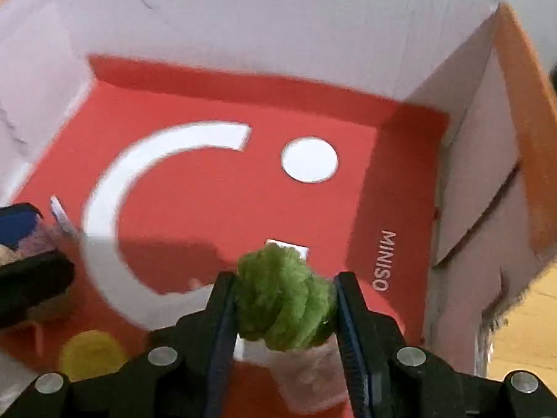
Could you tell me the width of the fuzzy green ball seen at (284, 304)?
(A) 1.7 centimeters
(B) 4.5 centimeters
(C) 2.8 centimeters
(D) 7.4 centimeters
C
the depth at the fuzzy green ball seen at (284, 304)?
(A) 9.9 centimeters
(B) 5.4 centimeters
A
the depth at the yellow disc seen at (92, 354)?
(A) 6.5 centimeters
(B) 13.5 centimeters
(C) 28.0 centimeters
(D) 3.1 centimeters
B
